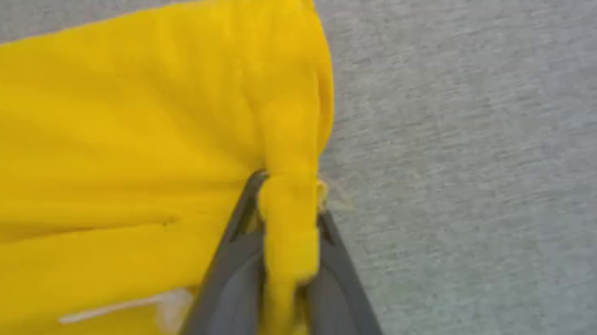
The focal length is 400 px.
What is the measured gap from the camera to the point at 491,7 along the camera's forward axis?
0.119 metres

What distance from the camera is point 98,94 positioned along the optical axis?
109 millimetres

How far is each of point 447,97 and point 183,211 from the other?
7.9cm

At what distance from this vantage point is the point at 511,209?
0.111 m

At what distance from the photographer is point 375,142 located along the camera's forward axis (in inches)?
4.40

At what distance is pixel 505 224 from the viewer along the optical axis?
110 mm

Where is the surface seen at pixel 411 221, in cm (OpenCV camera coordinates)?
(3.0, 1.4, 11.0)

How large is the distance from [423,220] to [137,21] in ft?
0.315

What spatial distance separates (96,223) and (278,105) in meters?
0.059

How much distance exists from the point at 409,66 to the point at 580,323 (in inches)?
3.13

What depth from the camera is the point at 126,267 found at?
10.4cm

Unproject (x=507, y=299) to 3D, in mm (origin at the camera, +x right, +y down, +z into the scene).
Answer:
(53, 34, 109)

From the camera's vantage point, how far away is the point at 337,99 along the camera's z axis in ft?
0.371

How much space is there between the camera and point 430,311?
10.8 cm

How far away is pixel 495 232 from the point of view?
11.0 cm

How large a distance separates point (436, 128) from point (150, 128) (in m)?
0.078

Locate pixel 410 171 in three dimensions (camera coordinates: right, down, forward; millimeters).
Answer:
(30, 1, 111)

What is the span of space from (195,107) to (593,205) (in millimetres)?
109
